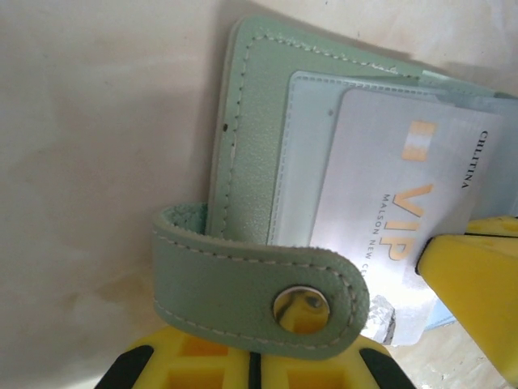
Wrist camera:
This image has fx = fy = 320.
Query: How long is it, the strap (mm)? Roughly is fine.
Result: 40 mm
